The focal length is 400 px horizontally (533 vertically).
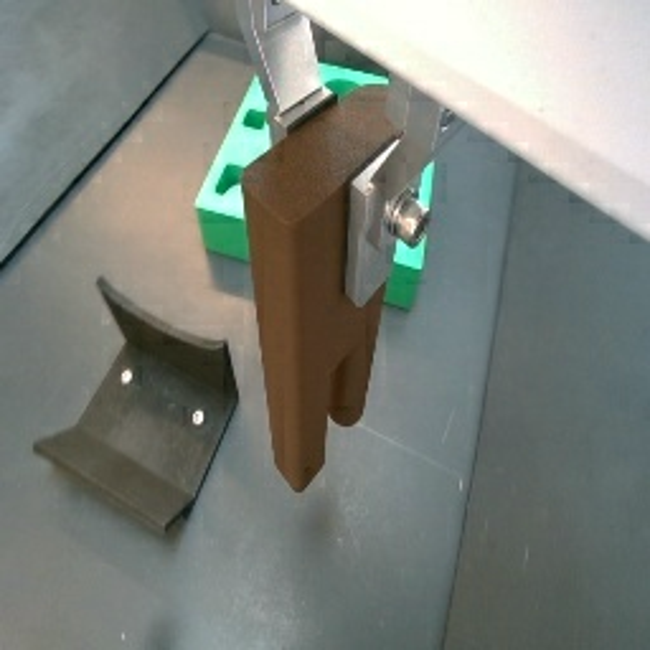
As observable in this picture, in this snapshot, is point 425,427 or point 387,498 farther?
point 425,427

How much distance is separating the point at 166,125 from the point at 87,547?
40.0cm

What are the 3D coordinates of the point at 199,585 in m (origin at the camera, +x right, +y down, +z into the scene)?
(-0.089, 0.148, 0.297)

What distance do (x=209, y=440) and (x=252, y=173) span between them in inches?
10.08

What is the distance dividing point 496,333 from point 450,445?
0.104 metres

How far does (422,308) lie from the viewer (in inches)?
16.23

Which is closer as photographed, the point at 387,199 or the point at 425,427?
the point at 387,199

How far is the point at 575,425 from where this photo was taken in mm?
290

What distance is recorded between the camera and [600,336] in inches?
12.19

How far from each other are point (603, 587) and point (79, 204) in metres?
0.551

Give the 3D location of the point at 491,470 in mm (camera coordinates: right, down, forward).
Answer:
(141, 89, 320)

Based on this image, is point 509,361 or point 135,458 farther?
point 509,361

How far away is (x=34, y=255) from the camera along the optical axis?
0.428 meters

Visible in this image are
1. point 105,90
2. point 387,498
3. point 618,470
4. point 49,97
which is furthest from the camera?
point 105,90

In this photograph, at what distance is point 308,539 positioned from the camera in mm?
313

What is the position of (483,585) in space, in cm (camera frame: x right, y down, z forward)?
(11.8, 13.9, 27.9)

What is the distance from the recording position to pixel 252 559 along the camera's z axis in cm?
30.6

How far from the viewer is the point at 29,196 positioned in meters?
0.437

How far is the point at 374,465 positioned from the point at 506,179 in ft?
1.118

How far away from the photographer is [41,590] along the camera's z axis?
11.52 inches

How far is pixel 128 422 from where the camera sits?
13.49 inches

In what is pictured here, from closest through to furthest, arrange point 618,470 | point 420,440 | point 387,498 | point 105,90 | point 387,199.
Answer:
point 387,199 → point 618,470 → point 387,498 → point 420,440 → point 105,90

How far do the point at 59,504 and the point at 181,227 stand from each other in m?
0.240
